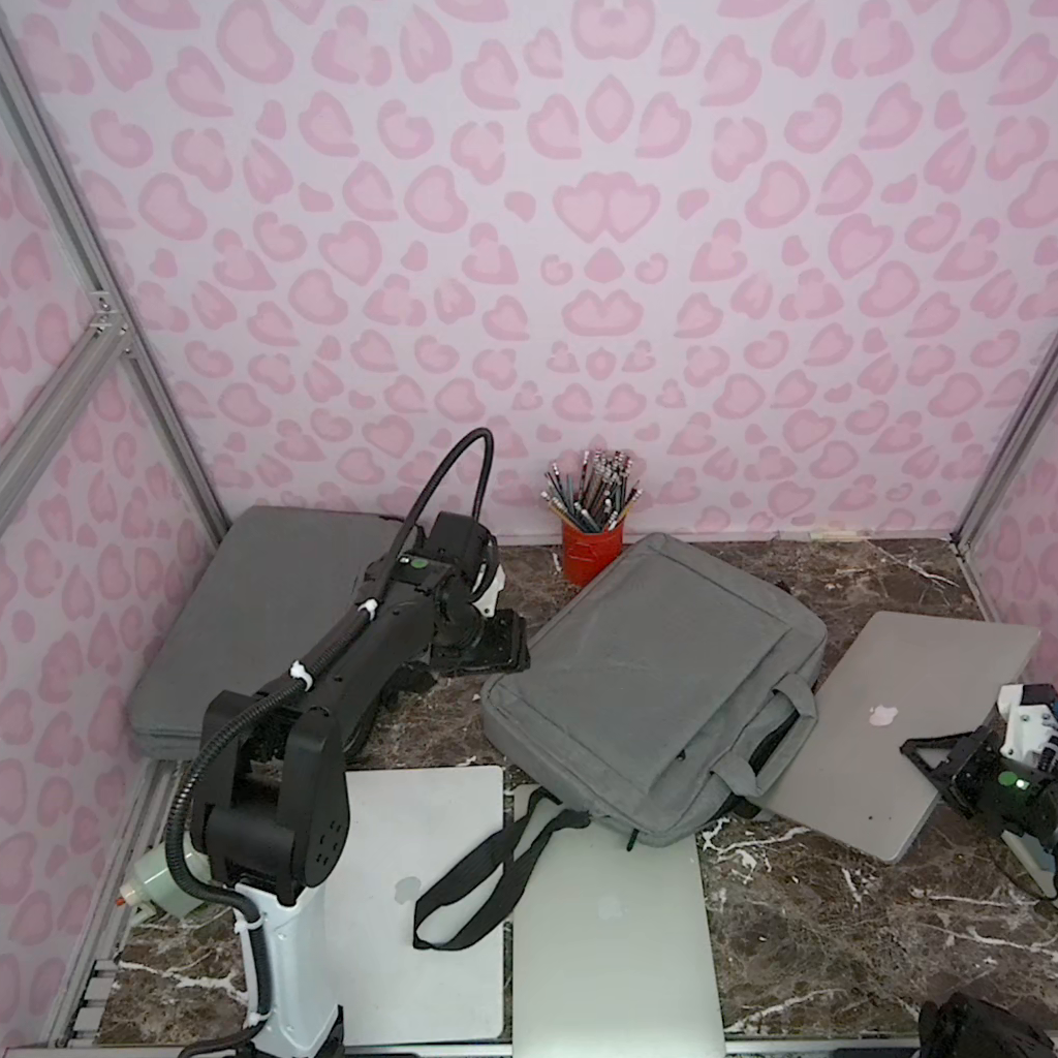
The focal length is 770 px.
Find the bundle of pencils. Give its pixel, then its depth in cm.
(594, 500), 111.3 cm
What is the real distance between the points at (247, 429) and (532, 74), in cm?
60.2
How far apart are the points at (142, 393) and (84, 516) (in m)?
0.194
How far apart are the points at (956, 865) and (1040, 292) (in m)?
0.709
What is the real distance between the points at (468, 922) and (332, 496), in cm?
68.8
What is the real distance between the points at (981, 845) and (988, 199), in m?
0.745
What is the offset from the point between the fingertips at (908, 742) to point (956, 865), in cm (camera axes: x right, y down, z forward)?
9.3, 15.7, 8.3
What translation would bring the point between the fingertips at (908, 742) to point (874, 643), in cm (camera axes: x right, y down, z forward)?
3.6, -9.6, 17.6
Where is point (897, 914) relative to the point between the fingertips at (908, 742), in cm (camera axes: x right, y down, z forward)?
1.0, 20.1, 5.0
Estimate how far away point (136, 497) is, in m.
1.037
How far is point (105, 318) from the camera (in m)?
0.925
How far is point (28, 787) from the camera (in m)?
0.825
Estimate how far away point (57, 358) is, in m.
0.873
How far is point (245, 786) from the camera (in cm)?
55.2
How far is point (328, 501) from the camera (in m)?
1.221
